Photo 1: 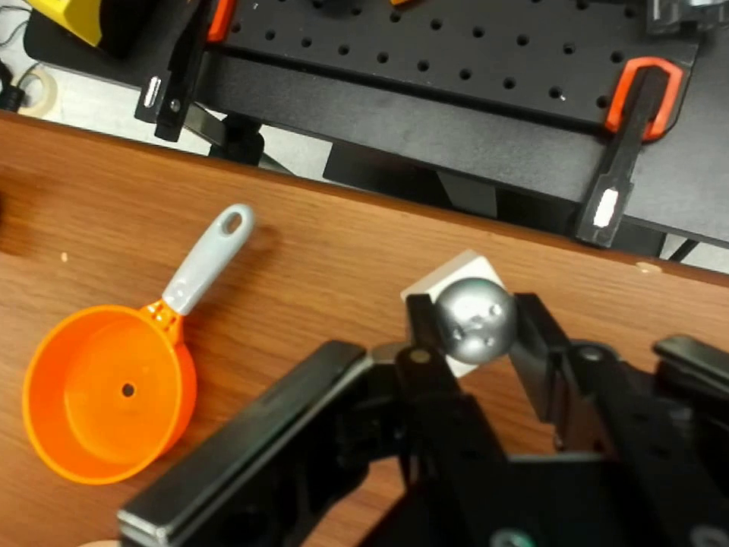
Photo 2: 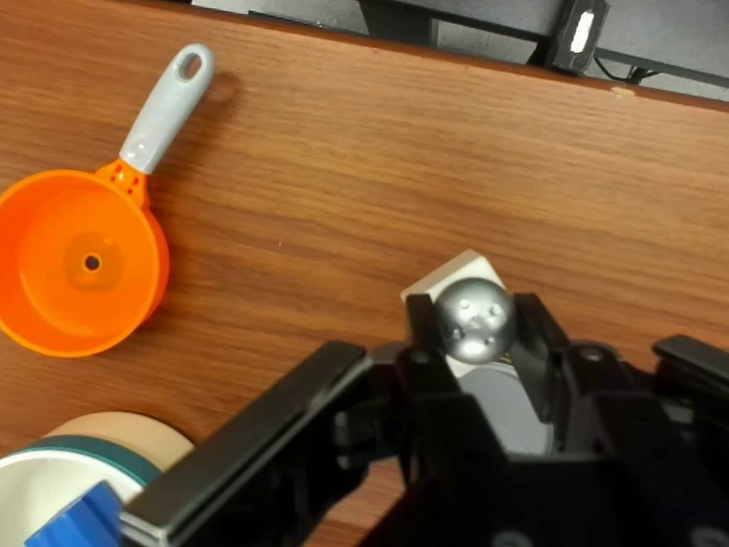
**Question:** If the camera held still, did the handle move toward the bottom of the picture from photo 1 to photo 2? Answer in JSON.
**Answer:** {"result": "no"}

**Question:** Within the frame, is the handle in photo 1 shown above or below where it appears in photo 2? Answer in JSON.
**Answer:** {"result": "below"}

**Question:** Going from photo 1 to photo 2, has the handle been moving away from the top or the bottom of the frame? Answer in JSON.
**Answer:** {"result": "the bottom"}

